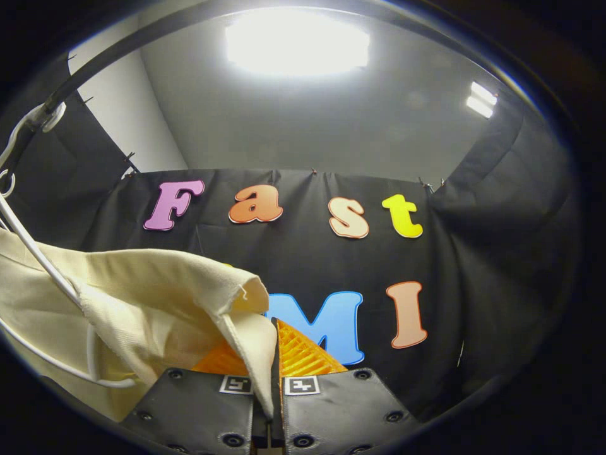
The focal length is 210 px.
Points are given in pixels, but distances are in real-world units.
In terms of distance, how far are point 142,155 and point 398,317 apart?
2.592 m

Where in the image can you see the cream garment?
(148, 297)

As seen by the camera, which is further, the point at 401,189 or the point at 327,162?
the point at 327,162

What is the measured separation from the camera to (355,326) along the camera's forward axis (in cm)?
53.7

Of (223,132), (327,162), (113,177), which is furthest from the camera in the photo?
(327,162)

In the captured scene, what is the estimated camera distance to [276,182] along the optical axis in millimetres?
932

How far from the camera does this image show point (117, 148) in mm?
769

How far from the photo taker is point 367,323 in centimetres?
54.6

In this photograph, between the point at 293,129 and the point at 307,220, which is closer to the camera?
the point at 307,220

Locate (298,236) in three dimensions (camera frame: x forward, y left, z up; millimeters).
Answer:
(741, 17, -35)

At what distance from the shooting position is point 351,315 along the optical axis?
560mm

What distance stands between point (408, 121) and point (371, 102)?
52.7 cm

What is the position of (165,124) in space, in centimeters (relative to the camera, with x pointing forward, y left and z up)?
(176.0, 160.6, 148.0)

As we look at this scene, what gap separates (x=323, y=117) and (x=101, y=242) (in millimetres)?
2274

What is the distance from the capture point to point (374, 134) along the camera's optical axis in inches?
81.03

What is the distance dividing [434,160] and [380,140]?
91.6cm

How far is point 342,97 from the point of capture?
1.647 m

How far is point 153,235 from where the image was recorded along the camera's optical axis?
673mm
